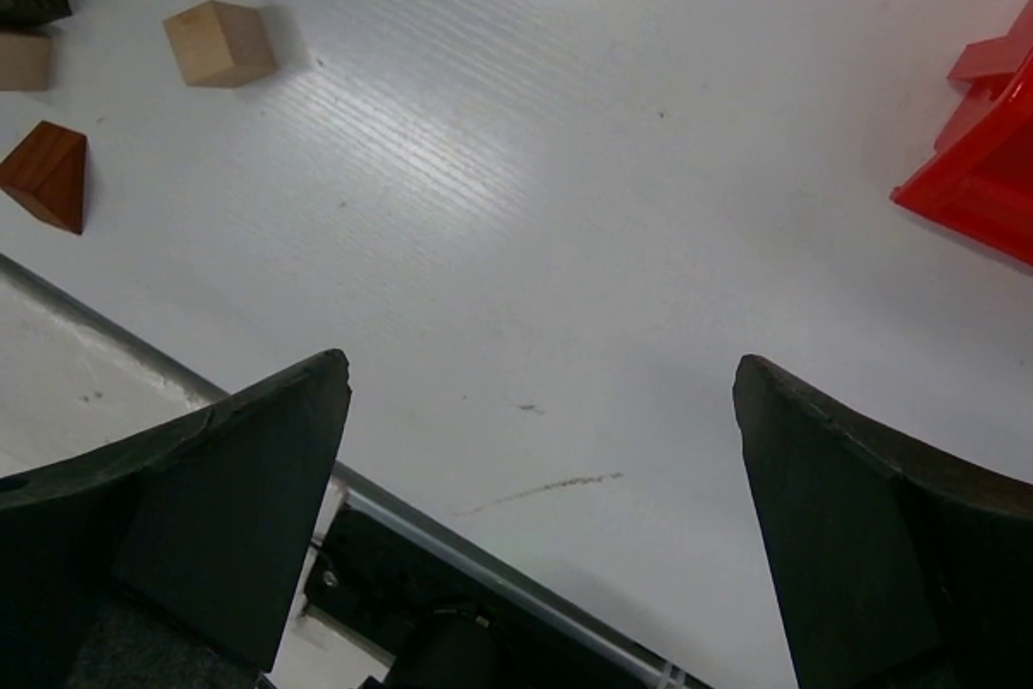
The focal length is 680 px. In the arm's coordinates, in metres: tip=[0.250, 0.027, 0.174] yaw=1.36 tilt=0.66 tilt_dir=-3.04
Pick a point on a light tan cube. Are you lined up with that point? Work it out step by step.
Light tan cube: pixel (28, 64)
Where the gripper would land if it went straight down: (641, 234)
Error right in the image ~ -0.318 m
Error up in the image ~ 0.079 m
Image right, in the arm's axes = (cos(yaw), sin(yaw)) = (cos(1.36), sin(1.36)) = (0.209, 0.978)
Image up, in the arm's axes = (-sin(yaw), cos(yaw)) = (-0.978, 0.209)
Move = error right * image right + error up * image up = -0.318 * (0.209, 0.978) + 0.079 * (-0.978, 0.209) = (-0.144, -0.294) m
Goal = tip + move = (0.250, 0.027) + (-0.144, -0.294) = (0.106, -0.267) m
Distance to move = sqrt((-0.144)**2 + (-0.294)**2) = 0.327 m
Lined up (within 0.02 m)? 0.327 >= 0.02, so no
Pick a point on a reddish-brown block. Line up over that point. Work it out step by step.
Reddish-brown block: pixel (43, 167)
Where the gripper would land if it went straight down: (641, 234)
Error right in the image ~ -0.313 m
Error up in the image ~ 0.027 m
Image right, in the arm's axes = (cos(yaw), sin(yaw)) = (cos(1.36), sin(1.36)) = (0.209, 0.978)
Image up, in the arm's axes = (-sin(yaw), cos(yaw)) = (-0.978, 0.209)
Move = error right * image right + error up * image up = -0.313 * (0.209, 0.978) + 0.027 * (-0.978, 0.209) = (-0.092, -0.300) m
Goal = tip + move = (0.250, 0.027) + (-0.092, -0.300) = (0.158, -0.273) m
Distance to move = sqrt((-0.092)**2 + (-0.300)**2) = 0.314 m
Lined up to begin with (within 0.02 m)? 0.314 >= 0.02, so no
